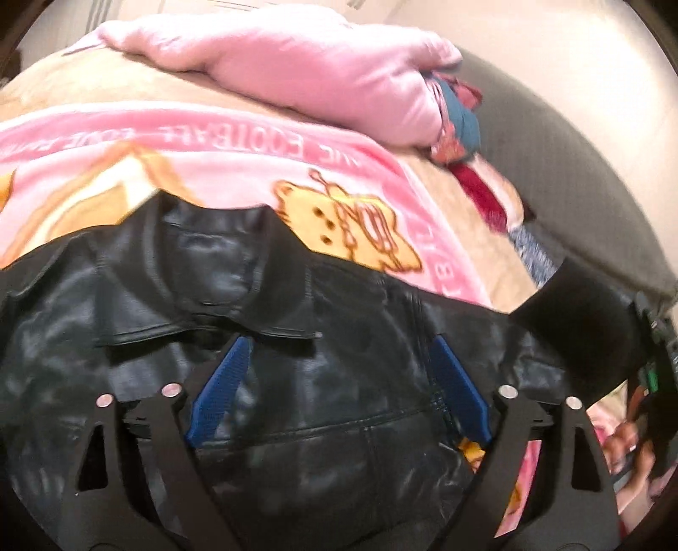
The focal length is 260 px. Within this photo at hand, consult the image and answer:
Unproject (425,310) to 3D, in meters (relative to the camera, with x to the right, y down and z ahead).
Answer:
(0.096, 0.046, 0.277)

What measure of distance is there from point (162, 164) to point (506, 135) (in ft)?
4.30

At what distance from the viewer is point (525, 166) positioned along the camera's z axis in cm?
86.8

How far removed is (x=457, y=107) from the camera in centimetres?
68.8

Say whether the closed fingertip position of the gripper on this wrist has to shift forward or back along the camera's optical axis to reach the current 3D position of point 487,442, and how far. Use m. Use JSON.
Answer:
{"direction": "back", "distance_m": 0.077}

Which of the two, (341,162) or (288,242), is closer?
(288,242)

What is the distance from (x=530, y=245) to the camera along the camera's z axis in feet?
2.58

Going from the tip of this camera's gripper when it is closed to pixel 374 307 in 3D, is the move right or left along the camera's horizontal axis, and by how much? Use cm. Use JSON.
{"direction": "right", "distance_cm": 3.7}

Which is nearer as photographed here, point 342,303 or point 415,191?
point 342,303

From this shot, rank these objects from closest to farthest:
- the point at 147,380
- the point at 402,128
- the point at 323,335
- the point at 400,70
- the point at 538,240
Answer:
the point at 147,380 < the point at 323,335 < the point at 400,70 < the point at 402,128 < the point at 538,240

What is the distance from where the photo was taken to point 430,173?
72.9 cm

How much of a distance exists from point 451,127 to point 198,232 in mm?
813

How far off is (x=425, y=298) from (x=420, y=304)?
0.01 m

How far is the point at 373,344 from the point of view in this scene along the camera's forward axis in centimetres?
23.8

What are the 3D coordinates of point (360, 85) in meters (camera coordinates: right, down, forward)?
(0.049, -0.408, 0.475)

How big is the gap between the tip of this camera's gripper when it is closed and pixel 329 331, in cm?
10.1

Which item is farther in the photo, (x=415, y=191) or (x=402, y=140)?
(x=402, y=140)

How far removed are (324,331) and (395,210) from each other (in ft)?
0.91

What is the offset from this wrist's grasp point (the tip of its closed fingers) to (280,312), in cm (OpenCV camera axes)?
(-4.6, 0.0, 7.6)

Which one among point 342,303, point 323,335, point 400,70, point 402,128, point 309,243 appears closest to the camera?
point 323,335

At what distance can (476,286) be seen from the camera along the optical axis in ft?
1.37

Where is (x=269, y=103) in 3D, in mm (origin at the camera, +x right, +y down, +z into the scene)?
(-167, -400, 522)

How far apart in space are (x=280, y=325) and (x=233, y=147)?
279 mm

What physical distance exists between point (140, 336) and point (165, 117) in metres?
0.34

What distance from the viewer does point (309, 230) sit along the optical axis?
0.31m

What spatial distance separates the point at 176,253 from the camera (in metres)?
0.19

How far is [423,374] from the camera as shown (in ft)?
0.78
